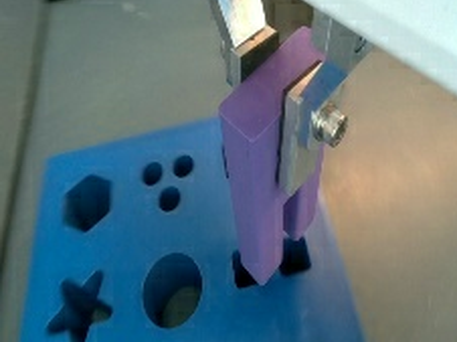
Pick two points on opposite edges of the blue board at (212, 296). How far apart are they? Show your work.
Actual span ≈ 23.1 cm
Opposite edges: (29, 296), (350, 296)
Span in pixels = 350 - 29 = 321 px
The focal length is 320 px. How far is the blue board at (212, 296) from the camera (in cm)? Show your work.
Distance = focal length × actual span / span in pixels = 320 × 23.1 / 321 = 23.0 cm
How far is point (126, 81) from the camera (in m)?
0.39
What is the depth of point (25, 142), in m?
0.36
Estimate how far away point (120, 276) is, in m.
0.23
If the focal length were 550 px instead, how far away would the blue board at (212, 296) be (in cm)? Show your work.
Distance = focal length × actual span / span in pixels = 550 × 23.1 / 321 = 39.6 cm
